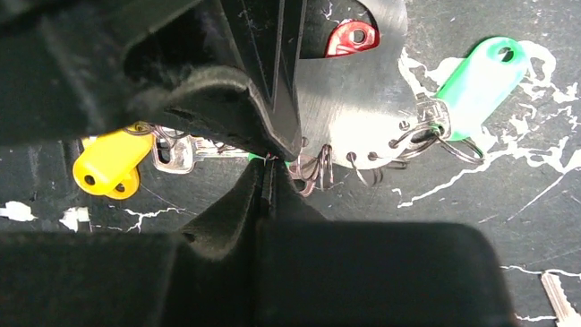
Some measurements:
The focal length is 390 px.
width of the green tag at pixel (484, 80) in scene = 24 mm
the green tag at pixel (484, 80) z distance from camera = 163 mm
3D dist the yellow key at pixel (105, 170) to the green tag at pixel (484, 80) = 175 mm
physical length of the green tag at pixel (484, 80) = 41 mm
